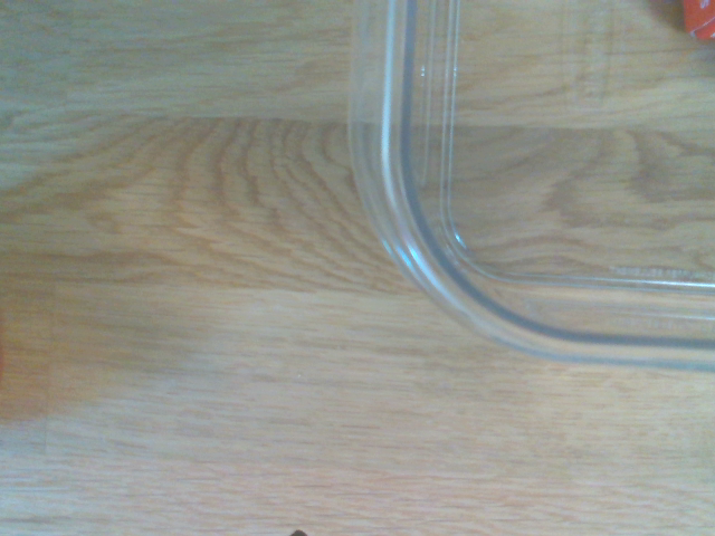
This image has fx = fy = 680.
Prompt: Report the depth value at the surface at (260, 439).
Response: 20 centimetres

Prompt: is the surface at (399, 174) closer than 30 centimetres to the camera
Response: yes

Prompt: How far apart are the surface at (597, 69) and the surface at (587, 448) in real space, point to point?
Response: 11 centimetres

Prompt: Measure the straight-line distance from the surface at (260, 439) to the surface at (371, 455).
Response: 3 centimetres

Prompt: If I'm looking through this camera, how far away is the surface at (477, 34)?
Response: 20 centimetres

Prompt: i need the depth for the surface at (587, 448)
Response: 20 centimetres

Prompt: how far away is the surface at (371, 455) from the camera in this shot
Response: 20 centimetres

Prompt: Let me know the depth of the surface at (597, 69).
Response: 20 centimetres

